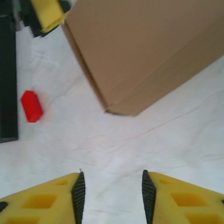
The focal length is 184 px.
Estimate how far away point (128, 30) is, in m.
0.187
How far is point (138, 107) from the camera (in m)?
0.219
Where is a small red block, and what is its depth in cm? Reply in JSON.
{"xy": [31, 106], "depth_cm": 37.3}
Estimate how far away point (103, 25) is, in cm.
20.9
